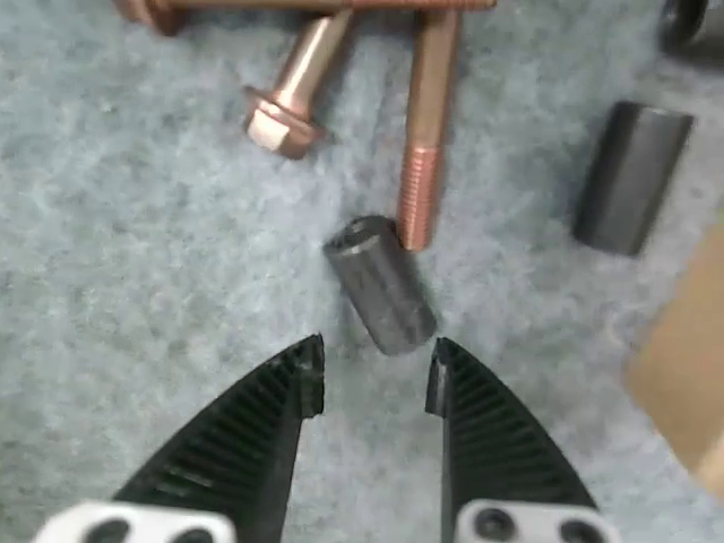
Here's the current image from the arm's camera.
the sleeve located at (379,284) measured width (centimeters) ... 2.0
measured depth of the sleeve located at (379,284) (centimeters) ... 13.2
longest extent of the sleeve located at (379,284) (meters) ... 0.040
